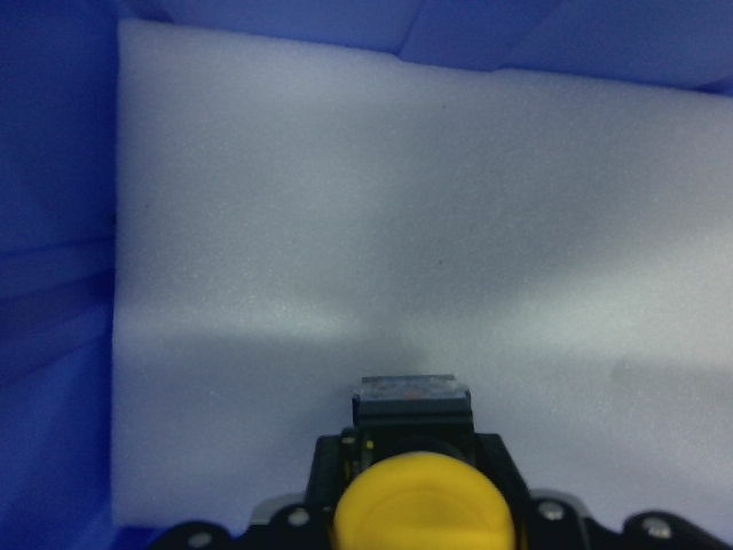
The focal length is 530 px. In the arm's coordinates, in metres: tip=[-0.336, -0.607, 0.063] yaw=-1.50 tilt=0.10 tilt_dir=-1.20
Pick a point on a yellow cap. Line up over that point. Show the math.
Yellow cap: pixel (416, 501)
Spot straight below the gripper: (392, 425)
Gap right in the image ≈ -0.004 m
Gap up in the image ≈ 0.011 m (measured in the arm's xy plane; from this camera angle, the point appears below the landing spot)
Image right, in the arm's axes = (cos(yaw), sin(yaw)) = (cos(-1.50), sin(-1.50)) = (0.071, -0.997)
Image up, in the arm's axes = (-sin(yaw), cos(yaw)) = (0.997, 0.071)
Move = gap right · image right + gap up · image up = -0.004 · (0.071, -0.997) + 0.011 · (0.997, 0.071) = (0.011, 0.005) m
New position = tip + move = (-0.336, -0.607) + (0.011, 0.005) = (-0.325, -0.602) m
Length of the move = √(0.011² + 0.005²) = 0.012 m
Lined up already (within 0.02 m)? 0.012 < 0.02, so yes
